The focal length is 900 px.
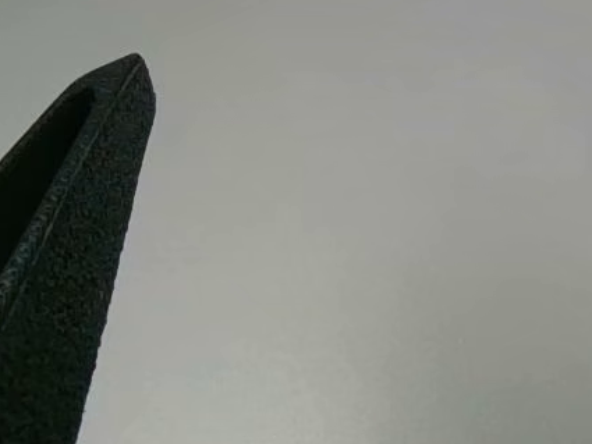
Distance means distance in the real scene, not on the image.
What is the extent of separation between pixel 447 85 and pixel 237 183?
0.270 ft

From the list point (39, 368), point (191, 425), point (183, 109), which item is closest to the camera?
point (39, 368)

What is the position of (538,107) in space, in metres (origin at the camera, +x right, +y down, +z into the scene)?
(0.084, -0.039, 0.301)

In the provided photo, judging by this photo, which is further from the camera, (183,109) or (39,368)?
(183,109)

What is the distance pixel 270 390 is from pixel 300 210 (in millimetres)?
64

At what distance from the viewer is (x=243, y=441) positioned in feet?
0.818

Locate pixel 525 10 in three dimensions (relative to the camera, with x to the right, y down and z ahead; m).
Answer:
(0.090, -0.083, 0.338)

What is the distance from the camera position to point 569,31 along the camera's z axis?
32.4 centimetres

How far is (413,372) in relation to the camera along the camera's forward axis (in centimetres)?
24.8

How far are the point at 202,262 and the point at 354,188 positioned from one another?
2.10 inches

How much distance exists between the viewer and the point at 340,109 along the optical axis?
0.327m

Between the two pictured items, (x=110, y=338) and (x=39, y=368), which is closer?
(x=39, y=368)

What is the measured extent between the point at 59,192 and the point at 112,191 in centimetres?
1.3

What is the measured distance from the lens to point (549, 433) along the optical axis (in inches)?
8.88

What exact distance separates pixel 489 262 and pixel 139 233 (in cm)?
11.7

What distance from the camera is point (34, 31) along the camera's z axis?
16.26 inches

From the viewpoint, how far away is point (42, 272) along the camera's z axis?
9.4 centimetres

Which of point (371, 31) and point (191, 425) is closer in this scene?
point (191, 425)

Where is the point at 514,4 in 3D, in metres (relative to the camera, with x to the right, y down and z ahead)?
(0.087, -0.086, 0.342)

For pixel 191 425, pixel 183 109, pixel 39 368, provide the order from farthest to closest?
pixel 183 109
pixel 191 425
pixel 39 368

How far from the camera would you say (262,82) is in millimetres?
349

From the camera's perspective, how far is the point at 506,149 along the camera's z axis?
0.292 meters

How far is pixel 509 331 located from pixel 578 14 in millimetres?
145
